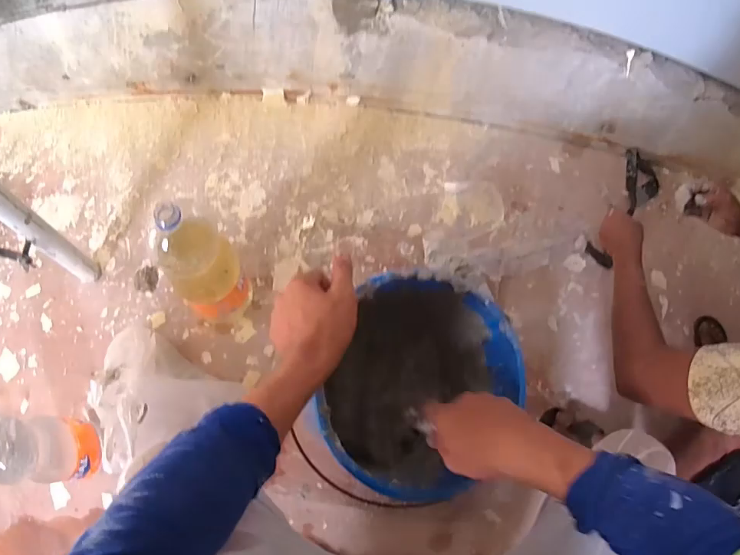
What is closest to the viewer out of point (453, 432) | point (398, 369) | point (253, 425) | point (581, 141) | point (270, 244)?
point (253, 425)

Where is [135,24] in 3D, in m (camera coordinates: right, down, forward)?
(-0.446, -0.500, 0.734)

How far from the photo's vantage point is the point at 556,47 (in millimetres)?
767

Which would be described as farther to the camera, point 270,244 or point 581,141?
point 581,141

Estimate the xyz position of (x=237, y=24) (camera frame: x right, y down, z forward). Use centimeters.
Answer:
(-23.9, -47.1, 75.6)

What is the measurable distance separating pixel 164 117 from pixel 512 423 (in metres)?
0.921

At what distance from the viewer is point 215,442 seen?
31.2 cm

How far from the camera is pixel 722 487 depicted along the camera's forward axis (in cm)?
43.2

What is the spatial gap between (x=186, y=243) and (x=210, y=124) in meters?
0.512

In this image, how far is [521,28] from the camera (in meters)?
0.757

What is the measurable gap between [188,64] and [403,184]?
20.23 inches

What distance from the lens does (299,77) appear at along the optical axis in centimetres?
90.5

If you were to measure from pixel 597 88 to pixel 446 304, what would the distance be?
0.587m

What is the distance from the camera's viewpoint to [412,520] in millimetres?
704

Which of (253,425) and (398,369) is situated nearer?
(253,425)

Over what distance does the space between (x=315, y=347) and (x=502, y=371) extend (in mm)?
272

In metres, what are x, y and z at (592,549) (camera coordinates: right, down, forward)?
(0.238, 0.280, 0.394)

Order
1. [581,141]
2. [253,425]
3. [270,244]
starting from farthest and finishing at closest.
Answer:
1. [581,141]
2. [270,244]
3. [253,425]

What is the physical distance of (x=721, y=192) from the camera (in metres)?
0.611

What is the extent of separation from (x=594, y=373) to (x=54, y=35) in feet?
4.212

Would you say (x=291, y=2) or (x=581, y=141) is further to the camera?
(x=581, y=141)

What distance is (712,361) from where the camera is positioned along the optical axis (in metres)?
0.437

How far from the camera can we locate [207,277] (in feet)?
1.867
